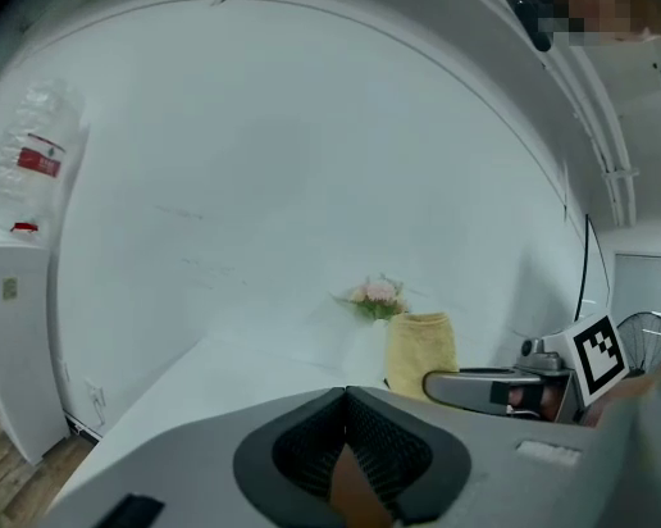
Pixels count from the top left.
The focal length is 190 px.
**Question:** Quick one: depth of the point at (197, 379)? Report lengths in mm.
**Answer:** Around 298 millimeters.

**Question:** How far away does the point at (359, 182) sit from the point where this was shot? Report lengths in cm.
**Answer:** Around 56.7 centimeters.

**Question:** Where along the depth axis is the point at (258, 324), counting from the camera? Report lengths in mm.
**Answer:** Around 504 millimeters.

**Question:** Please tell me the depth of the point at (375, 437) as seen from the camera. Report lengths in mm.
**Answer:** Around 63 millimeters.

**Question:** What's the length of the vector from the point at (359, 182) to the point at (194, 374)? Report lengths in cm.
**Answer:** Around 64.0 centimeters.

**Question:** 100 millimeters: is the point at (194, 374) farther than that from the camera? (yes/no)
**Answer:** Yes.

